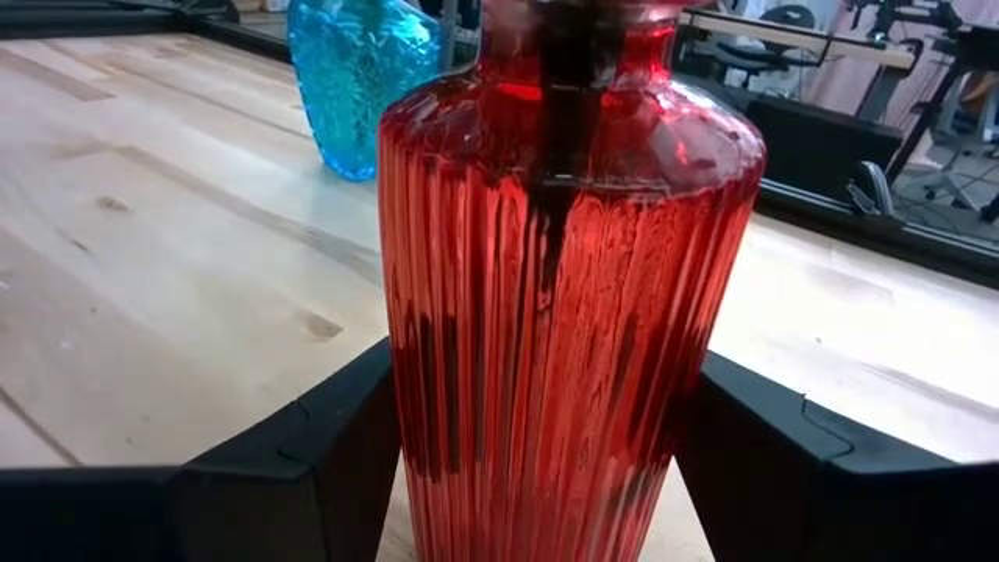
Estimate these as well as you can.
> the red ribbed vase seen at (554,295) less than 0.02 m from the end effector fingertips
No.
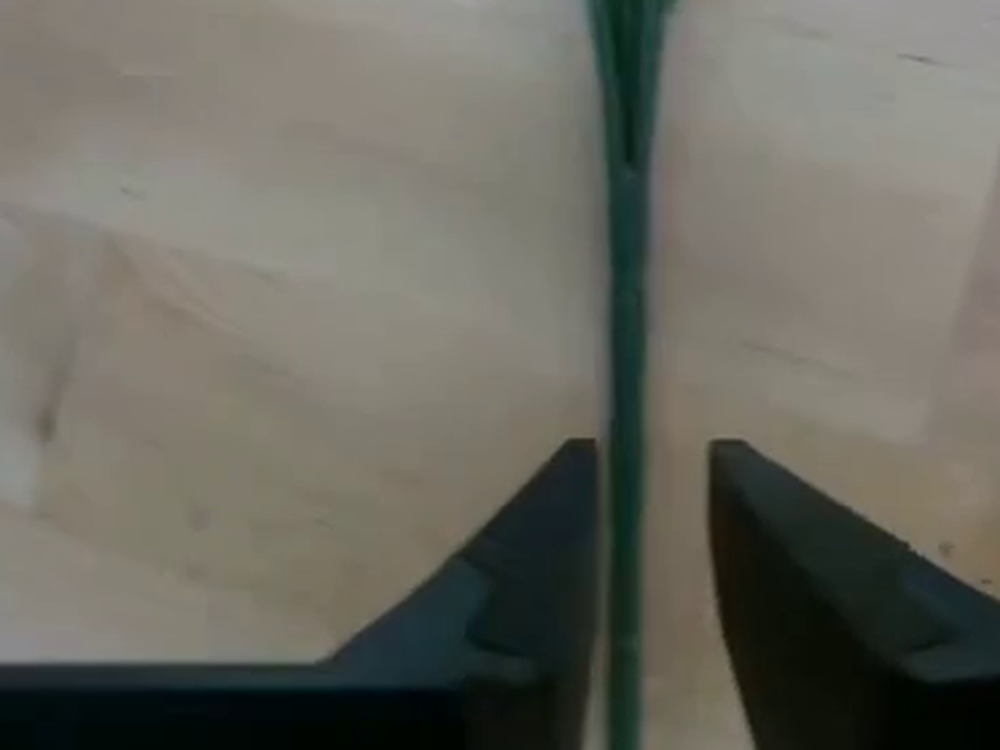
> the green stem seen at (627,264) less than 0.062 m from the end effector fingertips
Yes.
